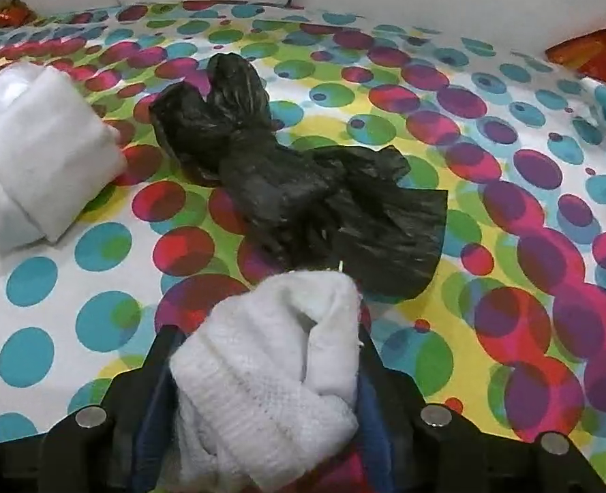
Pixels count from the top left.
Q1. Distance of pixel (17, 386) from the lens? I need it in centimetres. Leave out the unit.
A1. 12

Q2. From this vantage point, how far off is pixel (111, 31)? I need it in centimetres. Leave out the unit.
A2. 28

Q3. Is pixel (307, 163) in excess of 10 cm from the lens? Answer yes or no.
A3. yes

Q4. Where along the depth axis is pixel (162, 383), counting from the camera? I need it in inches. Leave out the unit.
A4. 3

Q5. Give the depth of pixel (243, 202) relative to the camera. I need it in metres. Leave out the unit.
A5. 0.13

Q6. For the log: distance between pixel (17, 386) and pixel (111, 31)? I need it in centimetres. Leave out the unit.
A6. 28

